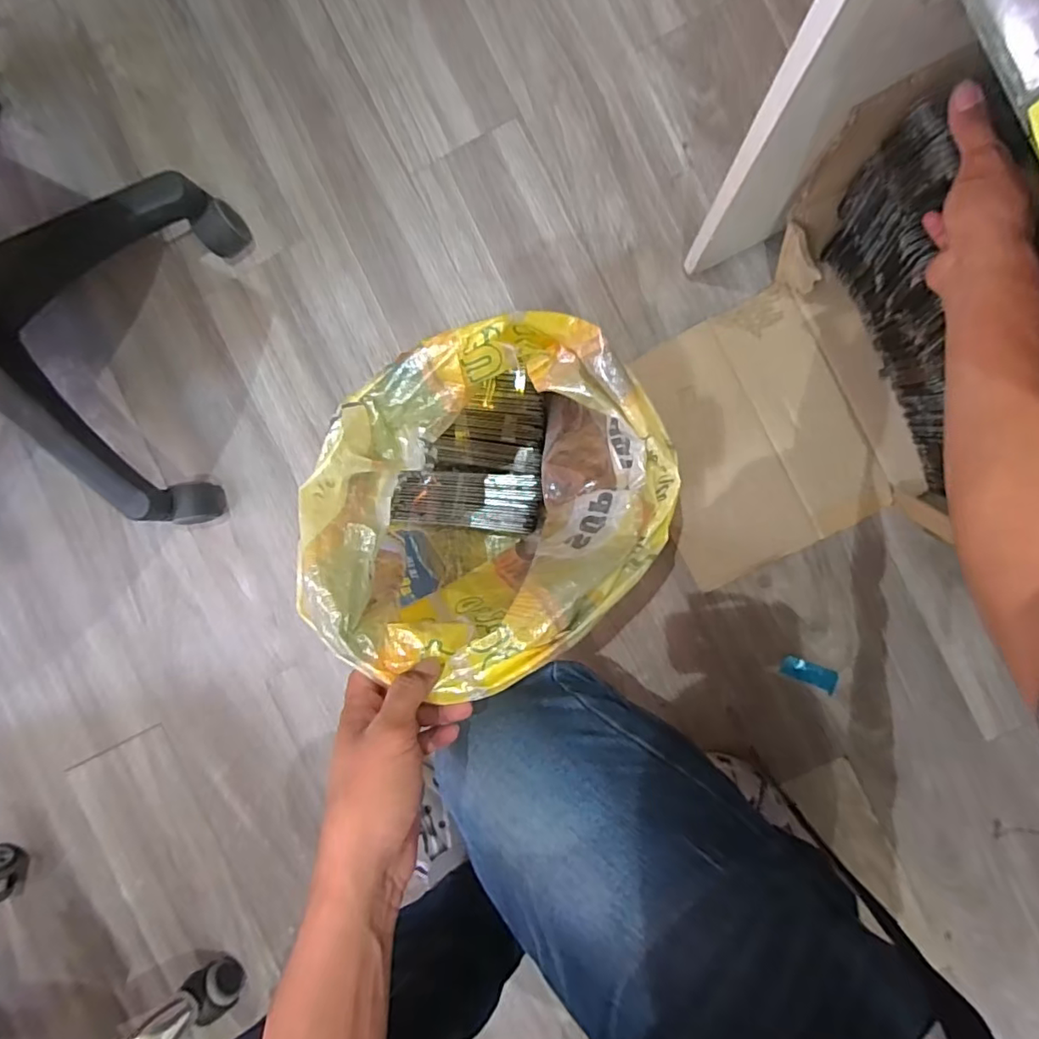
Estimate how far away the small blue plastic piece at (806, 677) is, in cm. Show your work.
Edge pixels: (780, 660), (838, 684)
True span ≈ 7.6 cm
Span in pixels = sqrt((838 - 780)^2 + (684 - 660)^2) = 63 px
Focal length ≈ 560 px
Depth = focal length * true span / span in pixels = 560 * 7.6 / 63 = 67.6 cm
